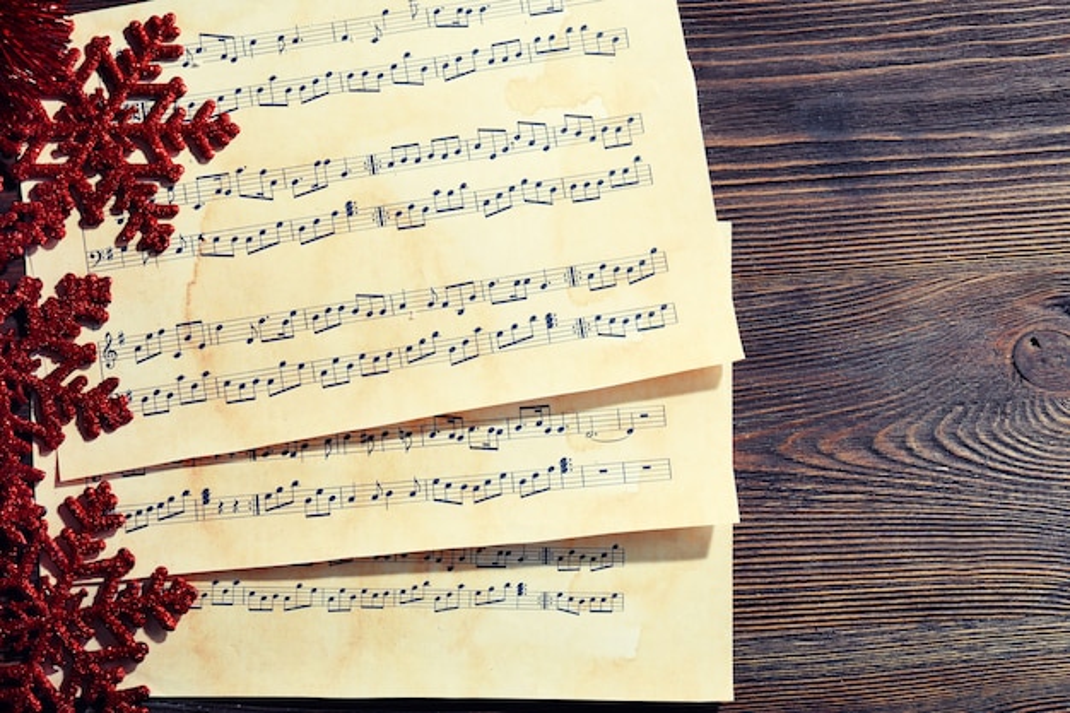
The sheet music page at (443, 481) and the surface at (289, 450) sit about 4.8 centimetres from each other.
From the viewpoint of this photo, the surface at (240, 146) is 54.6 centimetres away.
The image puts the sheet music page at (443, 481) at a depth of 53.7 centimetres.
